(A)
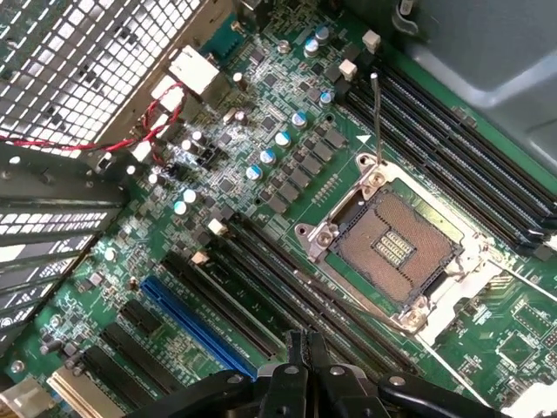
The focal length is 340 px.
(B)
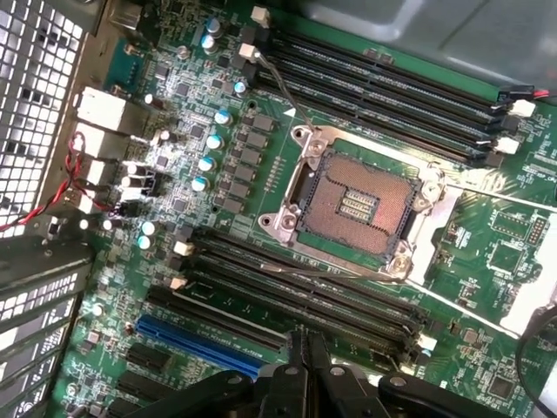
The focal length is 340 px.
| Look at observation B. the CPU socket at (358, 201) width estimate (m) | 0.086 |
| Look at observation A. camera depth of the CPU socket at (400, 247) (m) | 0.203 |
